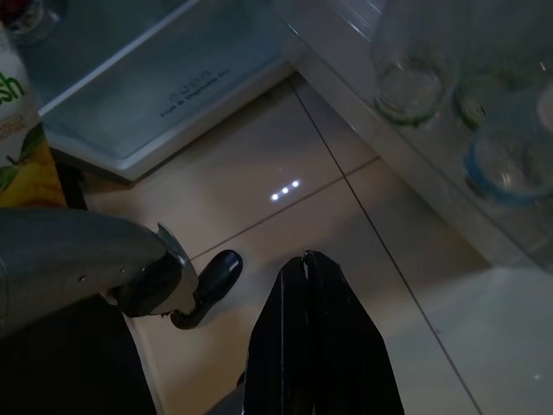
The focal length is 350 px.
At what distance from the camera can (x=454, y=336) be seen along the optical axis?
60.3 centimetres

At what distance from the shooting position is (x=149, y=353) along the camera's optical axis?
2.607 feet

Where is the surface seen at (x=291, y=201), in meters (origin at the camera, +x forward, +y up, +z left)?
(0.761, 0.002, -0.034)

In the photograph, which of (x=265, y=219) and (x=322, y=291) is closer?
(x=322, y=291)

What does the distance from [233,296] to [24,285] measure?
543mm

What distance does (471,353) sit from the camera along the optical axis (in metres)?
0.590

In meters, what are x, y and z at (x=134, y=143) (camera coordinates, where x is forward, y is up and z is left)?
(0.768, 0.129, 0.310)

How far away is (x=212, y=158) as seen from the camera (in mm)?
836

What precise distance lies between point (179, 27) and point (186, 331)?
0.608m

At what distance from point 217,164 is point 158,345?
0.434 m

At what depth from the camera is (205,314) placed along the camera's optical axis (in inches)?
29.64

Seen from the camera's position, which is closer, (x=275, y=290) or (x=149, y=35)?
(x=275, y=290)

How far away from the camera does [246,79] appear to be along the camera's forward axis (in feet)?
2.463

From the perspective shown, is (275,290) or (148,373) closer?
(275,290)

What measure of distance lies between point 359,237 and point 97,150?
0.565 metres

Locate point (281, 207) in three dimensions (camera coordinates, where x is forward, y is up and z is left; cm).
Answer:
(76.5, -1.1, -1.2)

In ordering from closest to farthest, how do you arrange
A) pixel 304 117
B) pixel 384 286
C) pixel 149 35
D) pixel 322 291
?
pixel 322 291, pixel 149 35, pixel 384 286, pixel 304 117

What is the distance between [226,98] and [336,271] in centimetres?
71.9

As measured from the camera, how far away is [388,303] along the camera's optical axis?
651 millimetres

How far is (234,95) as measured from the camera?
2.492 ft

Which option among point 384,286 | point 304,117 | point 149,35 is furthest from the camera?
point 304,117

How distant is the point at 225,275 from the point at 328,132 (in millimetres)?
378

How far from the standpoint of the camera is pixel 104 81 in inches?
22.52
